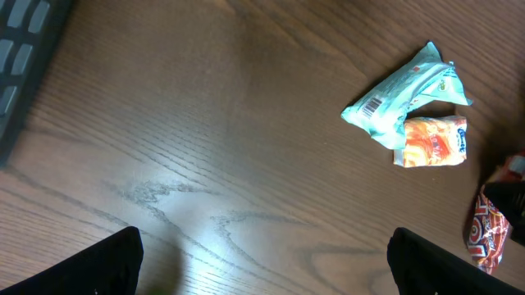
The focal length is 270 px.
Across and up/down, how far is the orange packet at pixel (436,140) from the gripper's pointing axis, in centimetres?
right: 18.9, down: 4.8
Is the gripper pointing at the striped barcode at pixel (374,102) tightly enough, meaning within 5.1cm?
No.
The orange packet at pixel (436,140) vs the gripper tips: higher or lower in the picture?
Higher.
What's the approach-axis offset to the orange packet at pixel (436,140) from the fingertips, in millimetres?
194
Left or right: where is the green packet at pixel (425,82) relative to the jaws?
right
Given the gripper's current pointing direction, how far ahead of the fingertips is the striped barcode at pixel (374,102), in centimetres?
20.0
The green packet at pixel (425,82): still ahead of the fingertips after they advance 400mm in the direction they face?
No.
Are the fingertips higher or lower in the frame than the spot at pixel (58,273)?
Higher.
